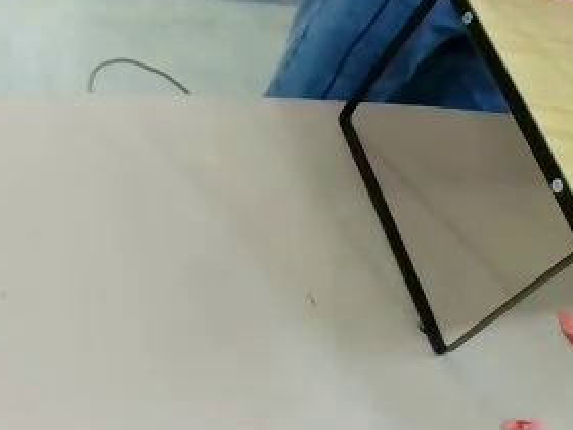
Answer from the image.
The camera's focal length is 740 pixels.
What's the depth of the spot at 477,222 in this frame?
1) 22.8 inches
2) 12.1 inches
1

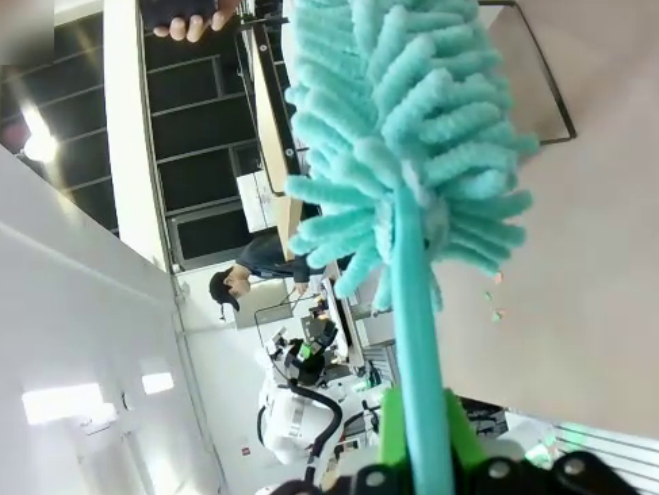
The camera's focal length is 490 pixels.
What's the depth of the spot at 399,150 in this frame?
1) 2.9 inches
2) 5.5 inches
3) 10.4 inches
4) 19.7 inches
2

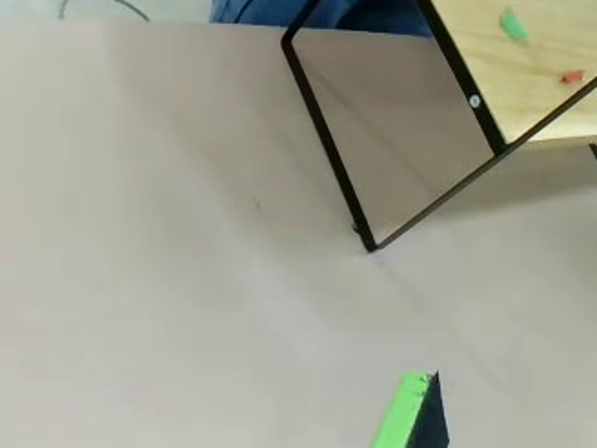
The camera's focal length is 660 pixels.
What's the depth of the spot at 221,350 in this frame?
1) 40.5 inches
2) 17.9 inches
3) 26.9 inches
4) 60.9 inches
2

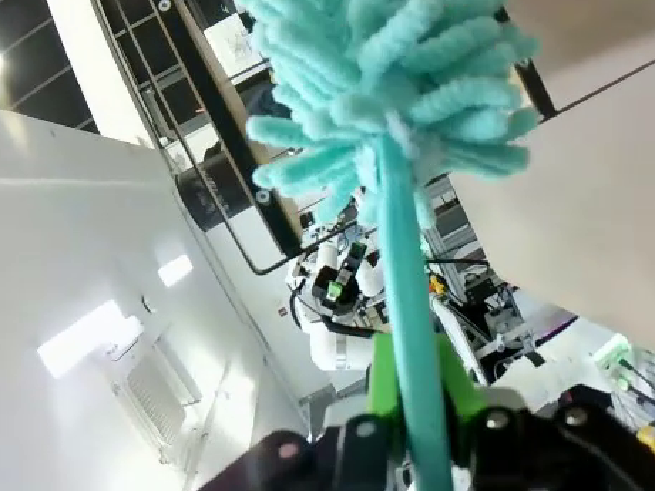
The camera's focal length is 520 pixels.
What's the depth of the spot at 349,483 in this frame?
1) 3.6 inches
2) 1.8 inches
1

